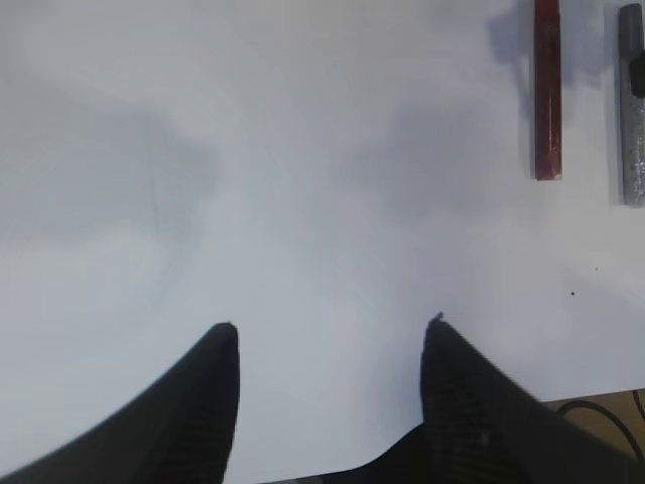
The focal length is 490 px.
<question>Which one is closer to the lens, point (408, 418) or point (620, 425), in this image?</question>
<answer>Point (408, 418).</answer>
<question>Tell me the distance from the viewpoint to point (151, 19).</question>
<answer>0.256 m.</answer>
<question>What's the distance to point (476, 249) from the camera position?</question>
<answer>0.303 m.</answer>
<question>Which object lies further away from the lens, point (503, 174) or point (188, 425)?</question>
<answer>Point (503, 174).</answer>
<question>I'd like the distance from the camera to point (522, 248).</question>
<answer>0.310 m.</answer>
